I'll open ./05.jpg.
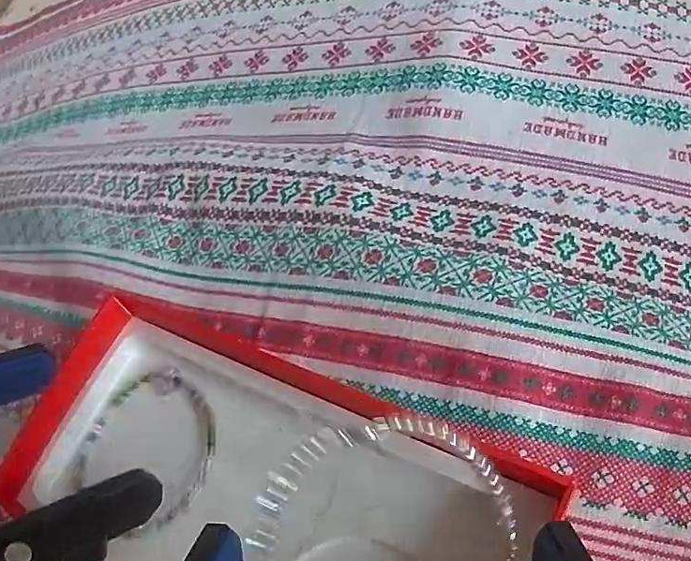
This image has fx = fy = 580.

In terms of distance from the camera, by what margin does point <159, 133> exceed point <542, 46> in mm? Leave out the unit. 75
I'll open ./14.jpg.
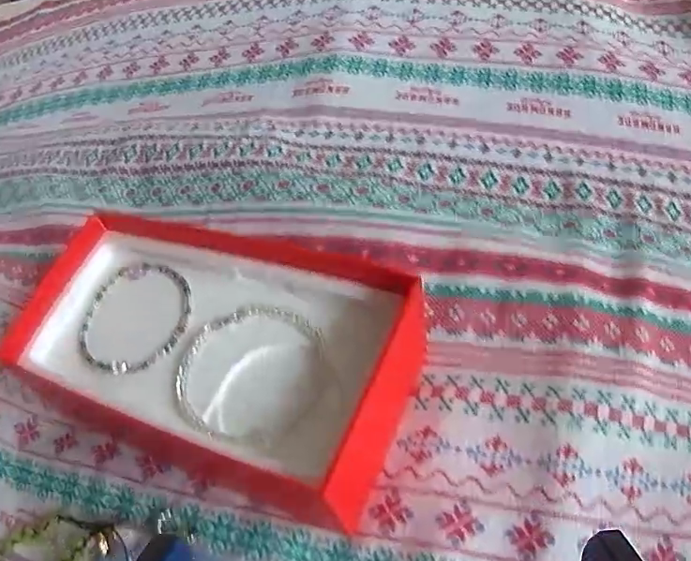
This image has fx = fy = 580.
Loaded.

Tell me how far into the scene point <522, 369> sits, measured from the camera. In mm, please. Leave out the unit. 241
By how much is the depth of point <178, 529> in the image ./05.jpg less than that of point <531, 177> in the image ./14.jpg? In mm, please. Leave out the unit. 148
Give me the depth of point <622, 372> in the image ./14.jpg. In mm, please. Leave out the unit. 226
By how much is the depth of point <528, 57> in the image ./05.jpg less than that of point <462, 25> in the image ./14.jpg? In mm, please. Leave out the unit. 100
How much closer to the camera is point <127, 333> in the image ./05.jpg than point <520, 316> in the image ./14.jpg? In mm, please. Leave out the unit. 41
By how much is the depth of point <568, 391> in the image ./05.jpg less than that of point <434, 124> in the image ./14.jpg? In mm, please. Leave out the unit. 164
